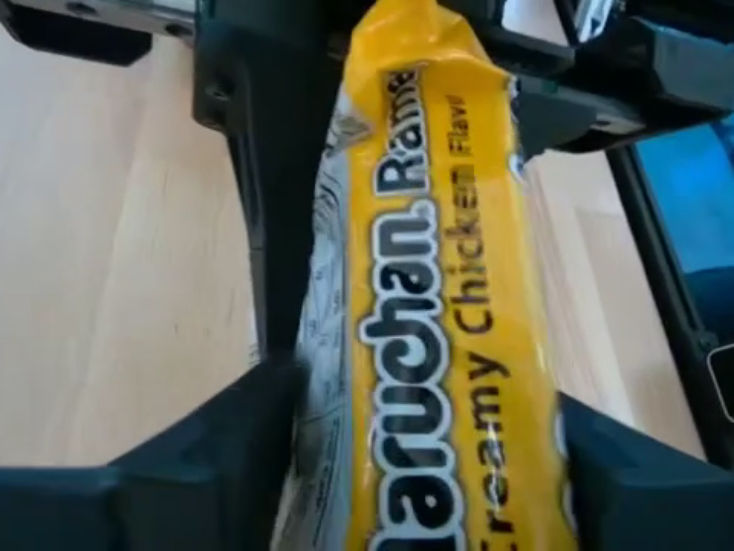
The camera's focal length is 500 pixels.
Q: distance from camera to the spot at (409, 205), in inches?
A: 3.4
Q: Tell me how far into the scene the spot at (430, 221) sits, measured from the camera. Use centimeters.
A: 8.4
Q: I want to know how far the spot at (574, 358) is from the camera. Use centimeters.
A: 29.8
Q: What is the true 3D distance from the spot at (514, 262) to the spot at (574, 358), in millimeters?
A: 243
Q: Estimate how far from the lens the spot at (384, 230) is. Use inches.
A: 3.3
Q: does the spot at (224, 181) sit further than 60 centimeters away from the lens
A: Nope
